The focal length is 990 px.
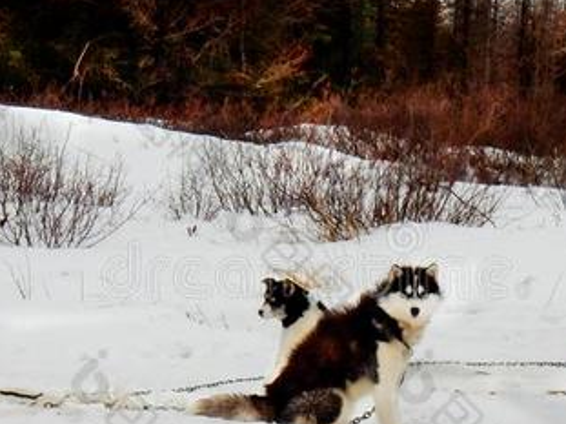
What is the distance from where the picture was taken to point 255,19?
25.6 m

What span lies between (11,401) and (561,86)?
79.2 feet

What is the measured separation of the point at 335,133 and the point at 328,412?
1244 centimetres

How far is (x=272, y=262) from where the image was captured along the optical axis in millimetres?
10920

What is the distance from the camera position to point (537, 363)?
746 centimetres

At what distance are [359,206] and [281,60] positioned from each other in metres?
13.9

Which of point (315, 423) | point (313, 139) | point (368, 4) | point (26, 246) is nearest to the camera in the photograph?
point (315, 423)

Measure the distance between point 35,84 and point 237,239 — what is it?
12.9 meters

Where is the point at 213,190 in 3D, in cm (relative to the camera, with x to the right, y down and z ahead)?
(-98, -31, 1417)

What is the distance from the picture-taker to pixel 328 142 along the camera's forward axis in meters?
17.0

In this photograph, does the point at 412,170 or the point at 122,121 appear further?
the point at 122,121

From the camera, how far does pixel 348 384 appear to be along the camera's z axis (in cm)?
558

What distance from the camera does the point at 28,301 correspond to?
28.9 ft

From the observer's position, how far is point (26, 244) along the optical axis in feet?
37.2

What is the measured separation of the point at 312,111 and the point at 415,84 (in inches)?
250

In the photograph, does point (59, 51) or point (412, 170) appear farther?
point (59, 51)

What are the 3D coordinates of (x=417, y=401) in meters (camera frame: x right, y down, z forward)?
(0.89, 1.25, 6.48)

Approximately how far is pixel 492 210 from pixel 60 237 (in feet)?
17.6

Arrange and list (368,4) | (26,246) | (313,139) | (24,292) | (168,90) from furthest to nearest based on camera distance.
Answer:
(368,4) → (168,90) → (313,139) → (26,246) → (24,292)

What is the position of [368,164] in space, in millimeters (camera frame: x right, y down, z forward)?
(1152, -635, 13378)

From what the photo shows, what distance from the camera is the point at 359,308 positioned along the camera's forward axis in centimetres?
583

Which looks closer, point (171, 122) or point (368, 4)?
point (171, 122)

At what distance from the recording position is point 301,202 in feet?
42.3
